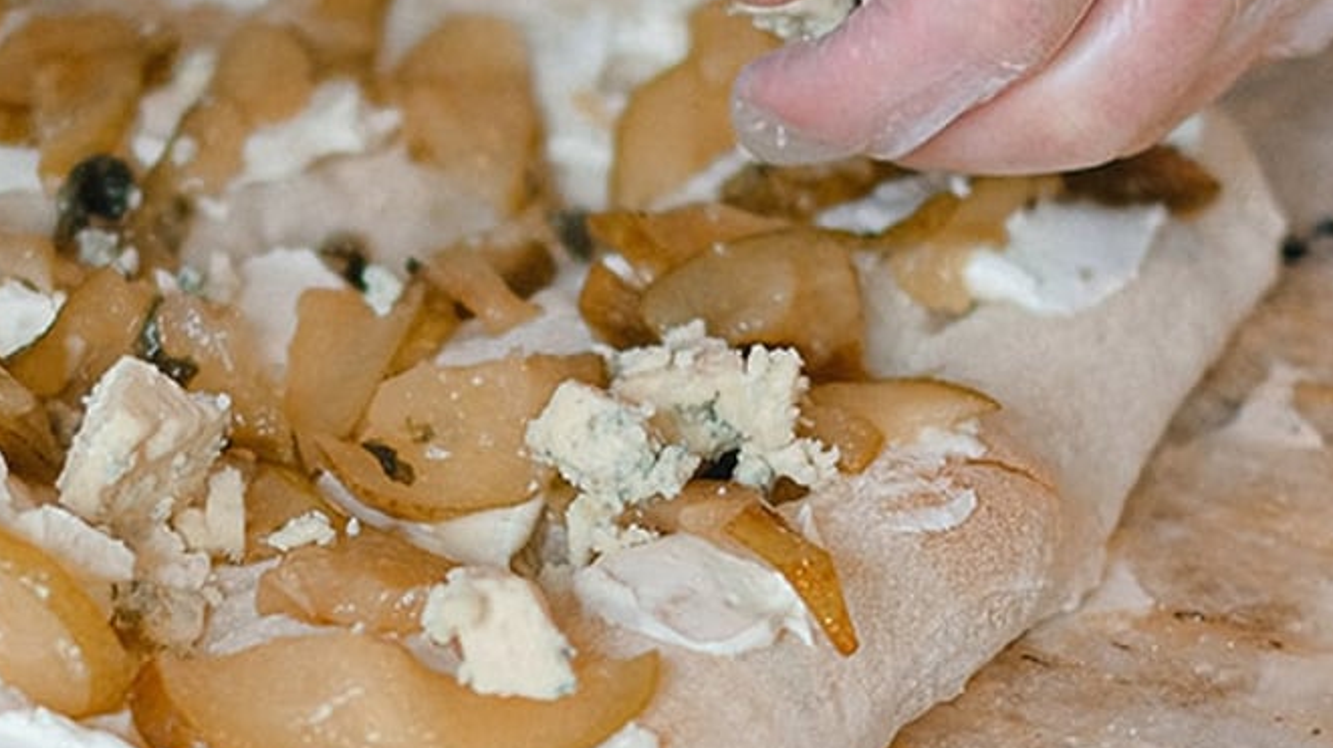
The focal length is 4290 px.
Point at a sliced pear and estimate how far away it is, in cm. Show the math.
Location: (372, 734)
Edge pixels: (136, 722), (646, 708)
Size in the image = √((646 − 136)² + (722 − 708)²) = 510 px
Real size ≈ 5.9 cm
Depth = focal length × real size ÷ size in the image = 4290 × 5.9 ÷ 510 = 49.6 cm
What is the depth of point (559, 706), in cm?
49.9
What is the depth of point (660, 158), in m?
0.604
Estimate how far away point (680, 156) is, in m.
0.604
